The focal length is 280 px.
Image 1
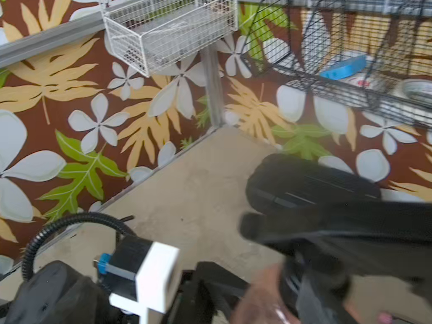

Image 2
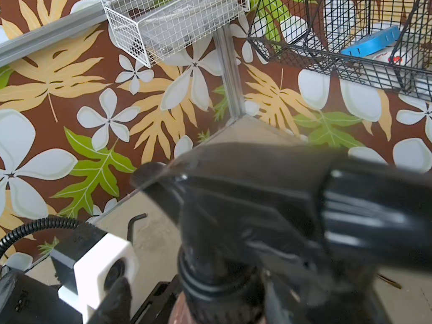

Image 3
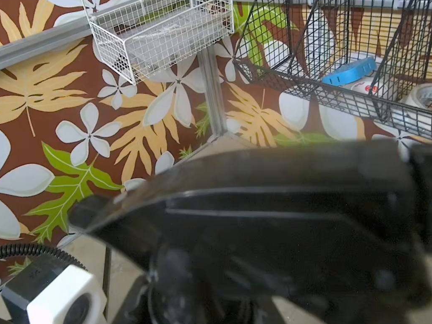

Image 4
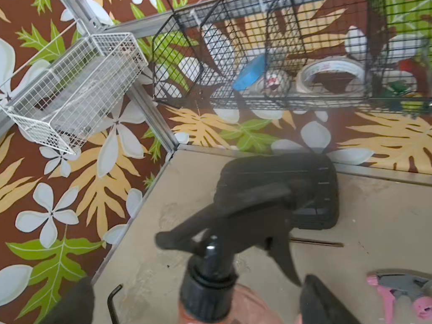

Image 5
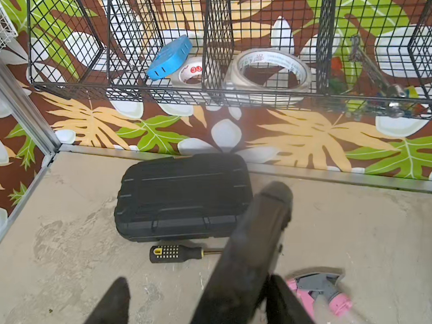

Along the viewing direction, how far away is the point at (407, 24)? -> 362mm
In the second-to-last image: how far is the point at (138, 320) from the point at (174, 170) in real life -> 374mm
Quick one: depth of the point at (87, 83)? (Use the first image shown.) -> 623mm
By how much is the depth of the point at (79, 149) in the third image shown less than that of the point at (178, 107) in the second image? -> 135mm
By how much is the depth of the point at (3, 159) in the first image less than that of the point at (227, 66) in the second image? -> 238mm
